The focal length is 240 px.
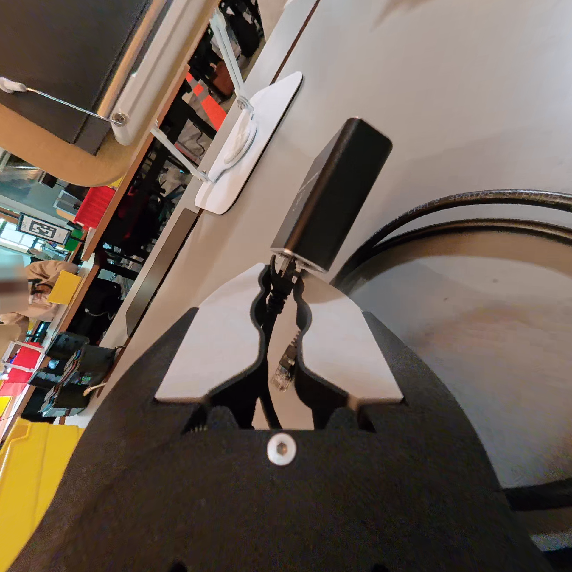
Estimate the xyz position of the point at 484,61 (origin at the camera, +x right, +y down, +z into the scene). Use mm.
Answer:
(124, -140, 150)

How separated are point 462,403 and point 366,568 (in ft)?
0.29

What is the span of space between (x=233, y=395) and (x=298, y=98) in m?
0.37

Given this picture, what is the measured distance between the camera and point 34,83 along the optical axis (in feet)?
0.70

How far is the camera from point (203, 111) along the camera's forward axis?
176.77 inches

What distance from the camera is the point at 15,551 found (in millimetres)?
153

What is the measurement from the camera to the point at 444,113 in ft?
0.51

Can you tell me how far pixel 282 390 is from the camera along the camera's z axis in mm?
162

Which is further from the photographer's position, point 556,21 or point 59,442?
point 59,442

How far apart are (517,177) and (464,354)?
0.09 metres

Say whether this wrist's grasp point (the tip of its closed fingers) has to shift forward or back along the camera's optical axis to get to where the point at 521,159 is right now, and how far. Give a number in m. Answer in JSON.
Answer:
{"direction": "back", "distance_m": 0.027}

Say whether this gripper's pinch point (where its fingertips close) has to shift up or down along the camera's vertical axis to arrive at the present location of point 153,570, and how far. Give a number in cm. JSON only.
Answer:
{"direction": "down", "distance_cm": 5.3}

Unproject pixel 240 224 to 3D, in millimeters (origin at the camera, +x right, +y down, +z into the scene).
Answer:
(-56, -76, 296)

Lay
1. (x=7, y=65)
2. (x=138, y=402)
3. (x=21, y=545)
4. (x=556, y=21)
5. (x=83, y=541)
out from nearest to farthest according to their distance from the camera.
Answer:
(x=83, y=541), (x=138, y=402), (x=556, y=21), (x=21, y=545), (x=7, y=65)

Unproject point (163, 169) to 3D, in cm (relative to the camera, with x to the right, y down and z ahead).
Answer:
(-235.1, -223.6, 461.3)

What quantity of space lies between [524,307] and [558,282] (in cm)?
1.4

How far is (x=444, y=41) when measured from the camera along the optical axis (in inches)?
7.01

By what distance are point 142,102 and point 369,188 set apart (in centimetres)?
25.7

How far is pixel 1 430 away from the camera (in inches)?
59.00

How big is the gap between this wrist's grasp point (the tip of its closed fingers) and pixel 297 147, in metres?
0.19

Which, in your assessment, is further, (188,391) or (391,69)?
(391,69)

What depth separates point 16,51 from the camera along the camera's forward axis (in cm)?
20.6

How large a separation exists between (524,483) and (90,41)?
407 millimetres

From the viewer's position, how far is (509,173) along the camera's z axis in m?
0.12

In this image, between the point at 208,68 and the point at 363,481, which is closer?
the point at 363,481

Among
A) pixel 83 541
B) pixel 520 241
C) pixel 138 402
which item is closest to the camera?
pixel 83 541

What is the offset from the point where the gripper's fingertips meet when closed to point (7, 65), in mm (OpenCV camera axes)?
(-238, -181, 63)
